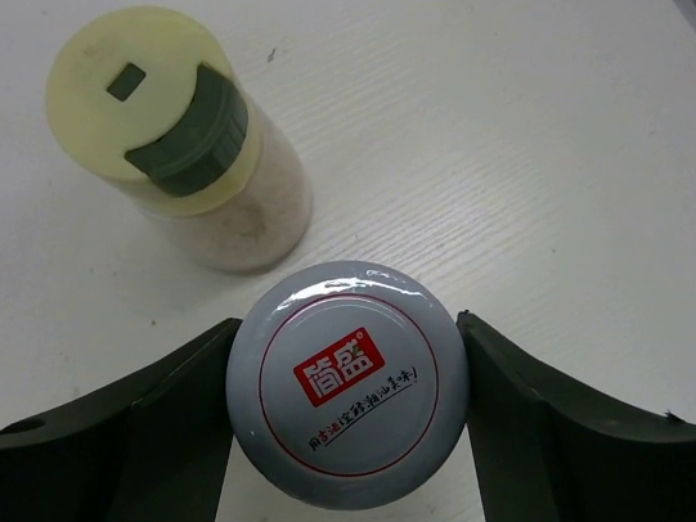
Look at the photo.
As seen in the photo, which lies farther from the camera: the yellow-lidded bottle near (187, 143) or the surface at (669, 54)?
The surface at (669, 54).

Not the pixel distance, the real one: how far is the yellow-lidded bottle near (187, 143) from the lilac-lidded jar near (349, 394)?
71 mm.

Calculate the distance from the surface at (561, 297) to the surface at (665, 165).
81 mm.

quick check: the surface at (540, 228) or the lilac-lidded jar near (349, 394) closer to cam?
The lilac-lidded jar near (349, 394).

